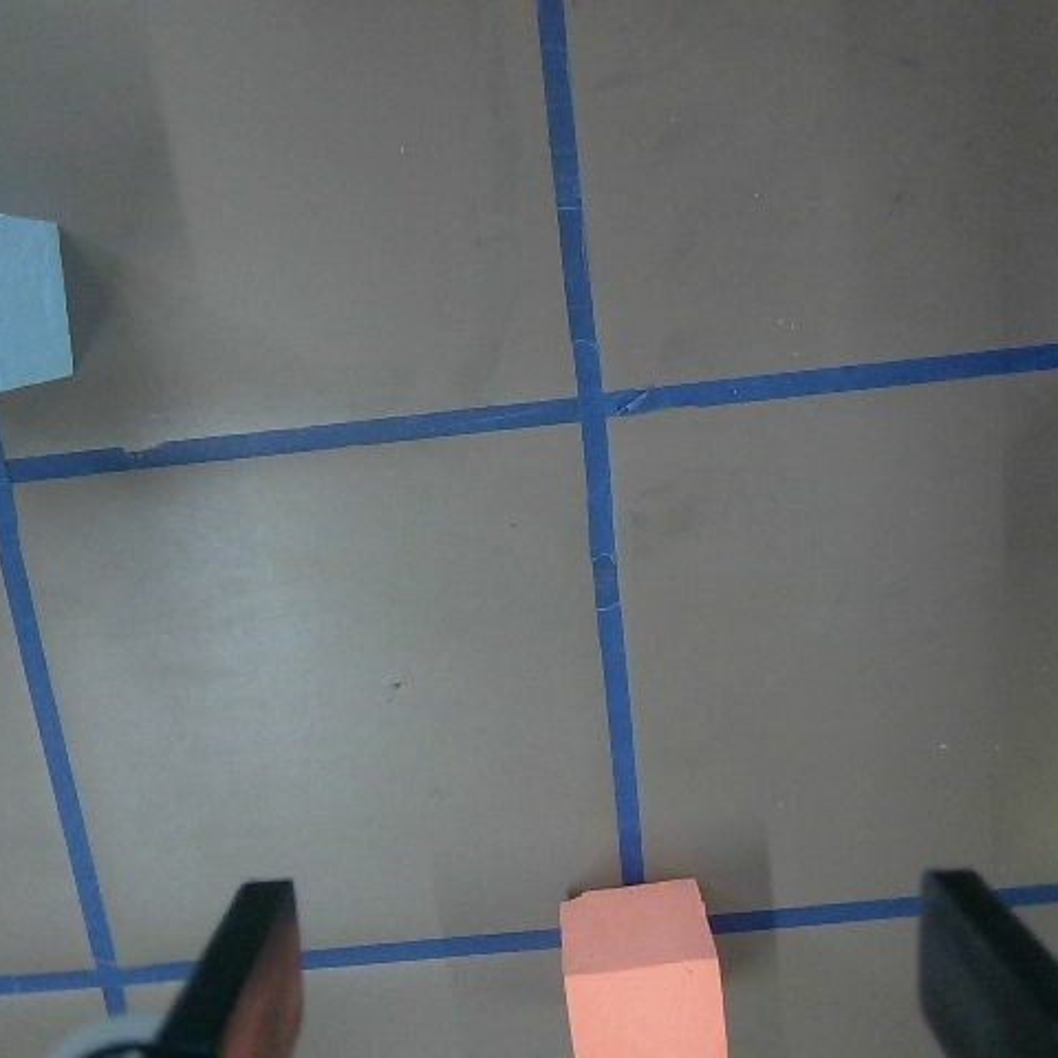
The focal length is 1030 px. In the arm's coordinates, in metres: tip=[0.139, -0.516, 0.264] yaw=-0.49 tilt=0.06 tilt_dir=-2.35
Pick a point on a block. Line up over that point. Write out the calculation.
Block: at (638, 946)
Going straight down, the gripper lands at: (568, 560)
Offset right in the image: about 0.025 m
Offset up in the image: about -0.151 m
Image right, in the arm's axes = (cos(yaw), sin(yaw)) = (cos(-0.49), sin(-0.49)) = (0.882, -0.471)
Image up, in the arm's axes = (-sin(yaw), cos(yaw)) = (0.471, 0.882)
Move = offset right * image right + offset up * image up = 0.025 * (0.882, -0.471) + (-0.151) * (0.471, 0.882) = (-0.049, -0.145) m
Goal = tip + move = (0.139, -0.516) + (-0.049, -0.145) = (0.090, -0.661) m
Length of the move = sqrt((-0.049)^2 + (-0.145)^2) = 0.153 m
Lined up already (within 0.02 m)? 0.153 >= 0.02, so no
